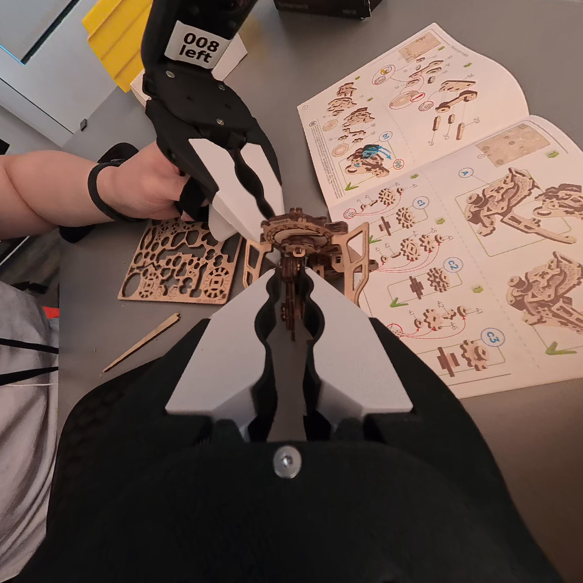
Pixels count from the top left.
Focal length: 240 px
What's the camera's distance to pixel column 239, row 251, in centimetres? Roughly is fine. 23 cm
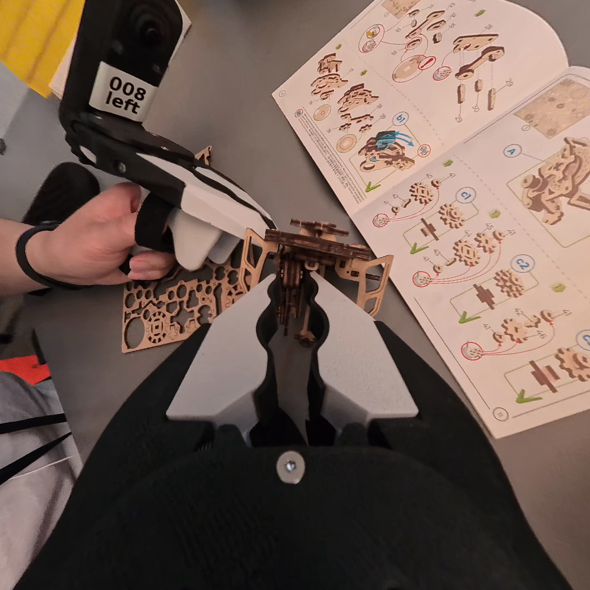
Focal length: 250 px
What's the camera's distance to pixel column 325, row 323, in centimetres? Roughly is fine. 10 cm
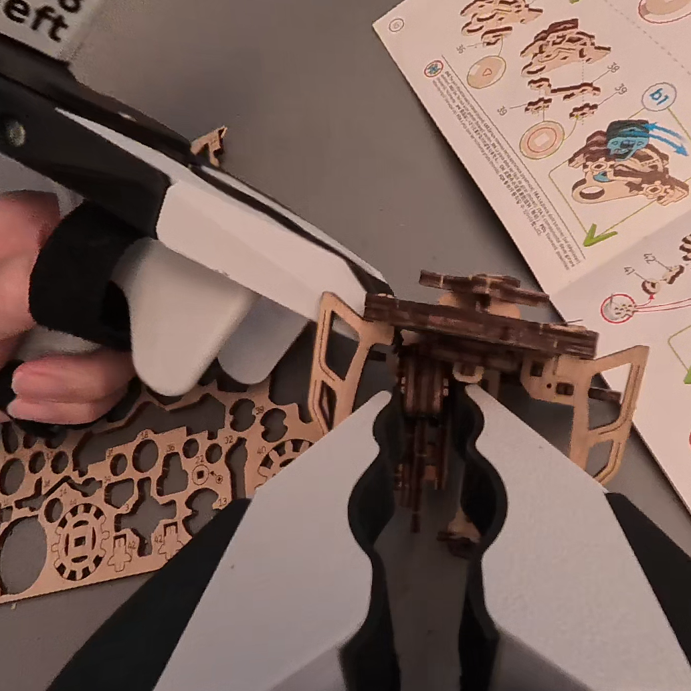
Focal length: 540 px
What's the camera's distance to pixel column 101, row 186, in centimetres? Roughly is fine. 15 cm
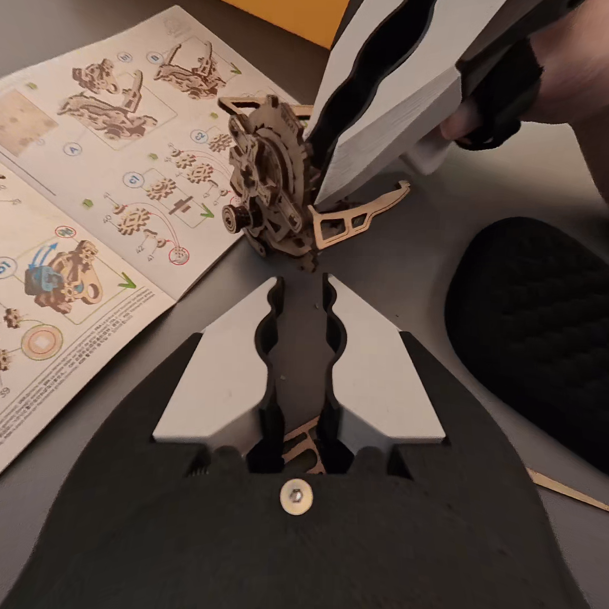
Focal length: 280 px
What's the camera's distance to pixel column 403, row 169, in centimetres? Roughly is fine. 20 cm
